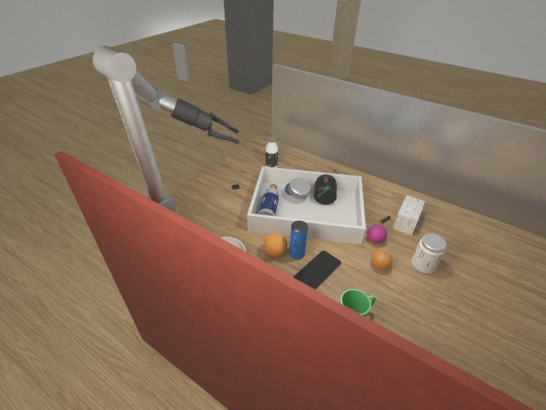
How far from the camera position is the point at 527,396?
2.606 feet

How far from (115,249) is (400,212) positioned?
0.955m

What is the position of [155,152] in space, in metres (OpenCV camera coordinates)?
(-0.979, -0.434, 2.781)

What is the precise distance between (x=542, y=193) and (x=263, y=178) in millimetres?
1049

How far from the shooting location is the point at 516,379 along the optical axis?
32.42 inches

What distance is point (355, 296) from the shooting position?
92.5 centimetres

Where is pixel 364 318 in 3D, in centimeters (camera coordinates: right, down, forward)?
(14.9, 18.5, 54.8)

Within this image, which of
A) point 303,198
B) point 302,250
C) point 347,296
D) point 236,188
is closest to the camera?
point 347,296

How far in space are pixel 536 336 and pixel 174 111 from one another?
3.945ft

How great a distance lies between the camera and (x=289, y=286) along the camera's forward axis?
59.3 cm

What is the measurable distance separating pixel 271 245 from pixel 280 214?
22.2 centimetres

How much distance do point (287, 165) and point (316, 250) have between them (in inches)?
20.32

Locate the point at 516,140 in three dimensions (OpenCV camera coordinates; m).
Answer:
(0.870, -0.231, 1.195)

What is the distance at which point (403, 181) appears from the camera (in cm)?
153.5

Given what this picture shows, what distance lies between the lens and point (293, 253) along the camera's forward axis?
3.543 ft

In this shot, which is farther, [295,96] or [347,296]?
[295,96]

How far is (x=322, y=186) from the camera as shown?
1.253 m

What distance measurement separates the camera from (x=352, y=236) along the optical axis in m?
1.136

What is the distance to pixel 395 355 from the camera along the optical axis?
526mm

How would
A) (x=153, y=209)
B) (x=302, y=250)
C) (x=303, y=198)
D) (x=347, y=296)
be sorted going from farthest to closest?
(x=303, y=198), (x=302, y=250), (x=347, y=296), (x=153, y=209)

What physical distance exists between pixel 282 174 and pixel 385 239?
47.9 centimetres

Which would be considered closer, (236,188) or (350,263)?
(350,263)
